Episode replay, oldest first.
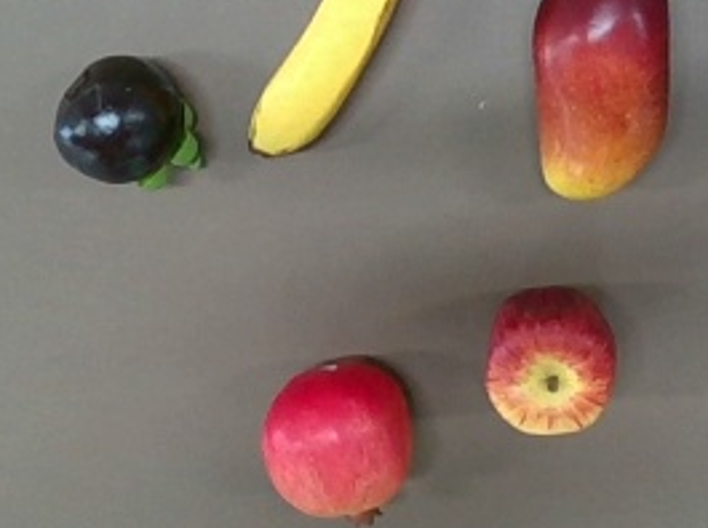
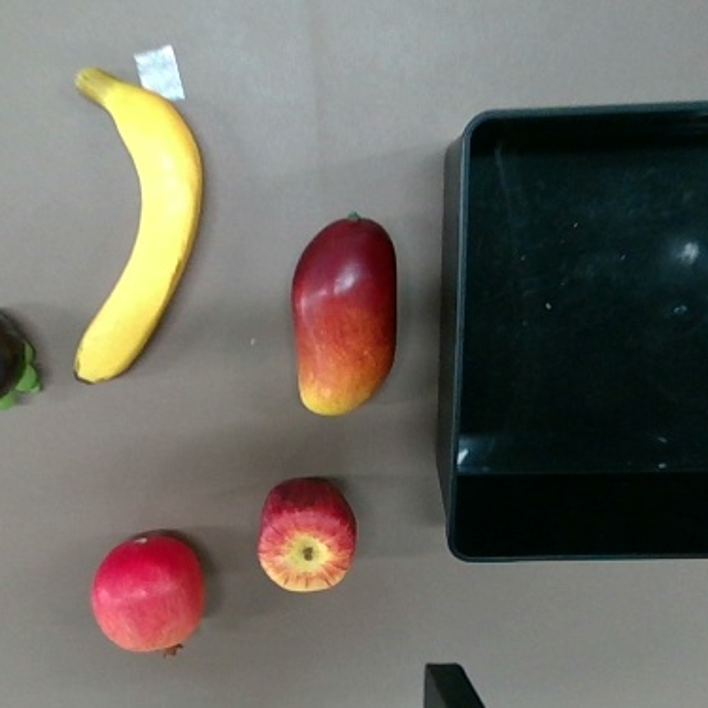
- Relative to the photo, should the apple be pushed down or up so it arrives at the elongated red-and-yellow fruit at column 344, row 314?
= up
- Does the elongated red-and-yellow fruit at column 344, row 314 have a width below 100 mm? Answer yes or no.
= yes
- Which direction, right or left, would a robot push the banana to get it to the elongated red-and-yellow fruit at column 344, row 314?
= right
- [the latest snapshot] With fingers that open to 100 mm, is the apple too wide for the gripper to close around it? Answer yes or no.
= no
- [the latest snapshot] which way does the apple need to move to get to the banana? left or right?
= left
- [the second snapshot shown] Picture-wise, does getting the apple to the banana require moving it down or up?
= up
